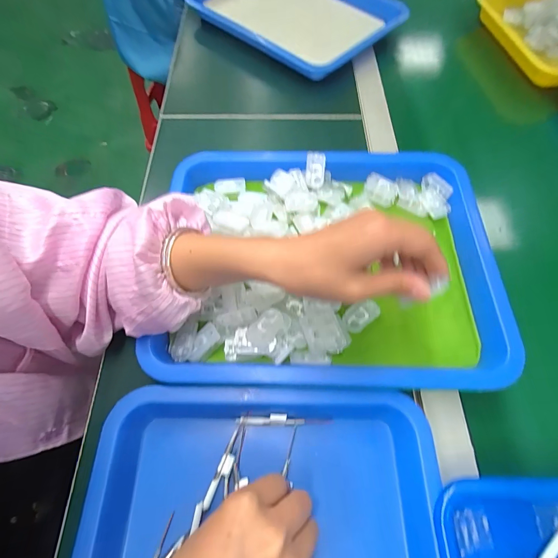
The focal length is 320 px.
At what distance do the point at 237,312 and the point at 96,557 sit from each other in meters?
0.212

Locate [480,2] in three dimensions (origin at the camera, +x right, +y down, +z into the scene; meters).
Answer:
(0.358, -0.492, 0.565)

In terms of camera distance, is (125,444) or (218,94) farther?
(218,94)

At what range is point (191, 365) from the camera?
27.5 cm

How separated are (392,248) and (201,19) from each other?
0.608 meters

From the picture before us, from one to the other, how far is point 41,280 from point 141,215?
0.099 metres

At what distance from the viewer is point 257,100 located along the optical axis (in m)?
0.585

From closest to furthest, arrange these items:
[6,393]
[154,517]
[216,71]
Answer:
[6,393] → [154,517] → [216,71]

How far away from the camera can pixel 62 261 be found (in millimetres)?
255

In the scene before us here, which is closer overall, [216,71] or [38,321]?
[38,321]

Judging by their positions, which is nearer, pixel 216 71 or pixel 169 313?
pixel 169 313

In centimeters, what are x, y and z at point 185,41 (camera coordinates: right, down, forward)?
(-17.2, -43.6, 58.2)

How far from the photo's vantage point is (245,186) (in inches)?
15.01

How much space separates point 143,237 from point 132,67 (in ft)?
3.840

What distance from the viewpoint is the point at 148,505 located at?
0.836 ft

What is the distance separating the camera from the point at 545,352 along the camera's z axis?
2.740 ft

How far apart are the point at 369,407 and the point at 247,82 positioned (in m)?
0.556

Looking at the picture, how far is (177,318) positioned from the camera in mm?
254

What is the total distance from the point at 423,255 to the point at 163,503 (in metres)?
0.278

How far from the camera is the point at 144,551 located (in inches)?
9.44

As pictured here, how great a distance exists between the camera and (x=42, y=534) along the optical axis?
27.6 cm

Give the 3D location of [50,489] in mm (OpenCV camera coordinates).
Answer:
(-214, 198, 298)

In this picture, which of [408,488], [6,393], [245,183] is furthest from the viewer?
[245,183]
